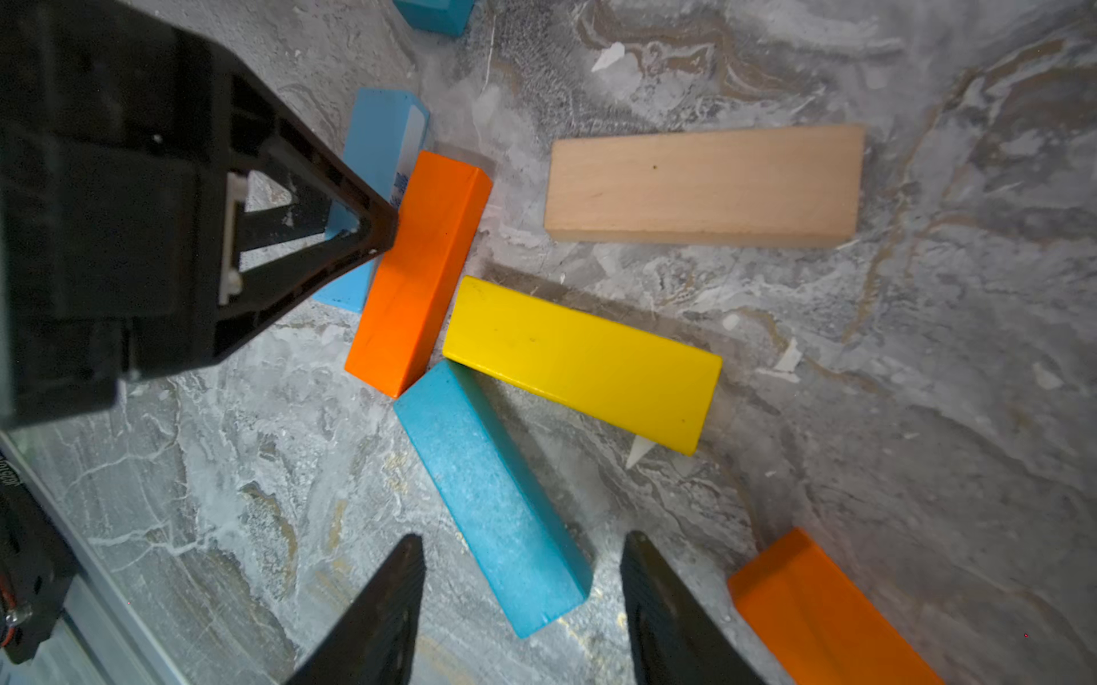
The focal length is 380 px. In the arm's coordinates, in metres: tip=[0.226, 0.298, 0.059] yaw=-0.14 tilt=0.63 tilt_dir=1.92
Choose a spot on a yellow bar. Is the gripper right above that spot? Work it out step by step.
Yellow bar: pixel (623, 374)
Where the gripper would land: (571, 498)
Error right in the picture ≈ 0.020 m
Error up in the picture ≈ 0.042 m
Picture right, in the arm's axes = (cos(yaw), sin(yaw)) = (cos(-0.14), sin(-0.14)) = (0.990, -0.140)
Picture up, in the arm's axes = (-sin(yaw), cos(yaw)) = (0.140, 0.990)
Move = error right * picture right + error up * picture up = 0.020 * (0.990, -0.140) + 0.042 * (0.140, 0.990) = (0.026, 0.039) m
Target = tip + move = (0.226, 0.298) + (0.026, 0.039) = (0.252, 0.337) m
Length of the move = sqrt(0.026^2 + 0.039^2) = 0.047 m
Lined up (within 0.02 m)? 0.047 >= 0.02, so no
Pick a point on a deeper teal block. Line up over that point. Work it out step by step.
Deeper teal block: pixel (535, 567)
Where the gripper would land: (571, 498)
Error right in the picture ≈ -0.009 m
Error up in the picture ≈ -0.017 m
Picture right, in the arm's axes = (cos(yaw), sin(yaw)) = (cos(-0.14), sin(-0.14)) = (0.990, -0.140)
Picture up, in the arm's axes = (-sin(yaw), cos(yaw)) = (0.140, 0.990)
Move = error right * picture right + error up * picture up = -0.009 * (0.990, -0.140) + (-0.017) * (0.140, 0.990) = (-0.011, -0.016) m
Target = tip + move = (0.226, 0.298) + (-0.011, -0.016) = (0.215, 0.282) m
Length of the move = sqrt((-0.011)^2 + (-0.016)^2) = 0.019 m
Lined up already (within 0.02 m)? 0.019 < 0.02, so yes
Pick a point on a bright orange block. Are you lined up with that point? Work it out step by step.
Bright orange block: pixel (447, 193)
Where the gripper would land: (571, 498)
Error right in the picture ≈ -0.044 m
Error up in the picture ≈ 0.107 m
Picture right, in the arm's axes = (cos(yaw), sin(yaw)) = (cos(-0.14), sin(-0.14)) = (0.990, -0.140)
Picture up, in the arm's axes = (-sin(yaw), cos(yaw)) = (0.140, 0.990)
Move = error right * picture right + error up * picture up = -0.044 * (0.990, -0.140) + 0.107 * (0.140, 0.990) = (-0.029, 0.112) m
Target = tip + move = (0.226, 0.298) + (-0.029, 0.112) = (0.197, 0.410) m
Length of the move = sqrt((-0.029)^2 + 0.112^2) = 0.116 m
Lined up (within 0.02 m)? 0.116 >= 0.02, so no
